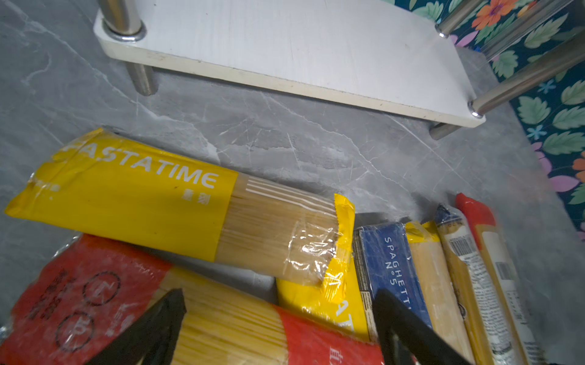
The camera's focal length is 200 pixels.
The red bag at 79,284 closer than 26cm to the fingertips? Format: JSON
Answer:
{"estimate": true}
